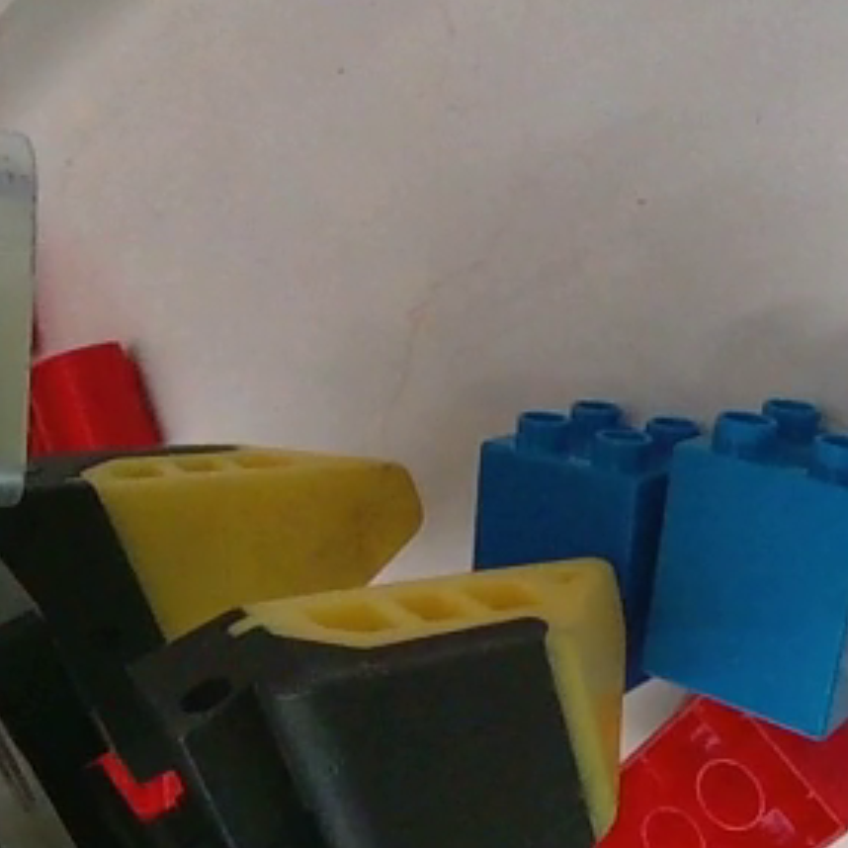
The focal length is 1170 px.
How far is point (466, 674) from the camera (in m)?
0.140
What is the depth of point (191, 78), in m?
0.267
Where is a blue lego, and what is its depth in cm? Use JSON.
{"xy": [799, 523], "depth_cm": 16.6}
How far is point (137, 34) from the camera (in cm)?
27.5
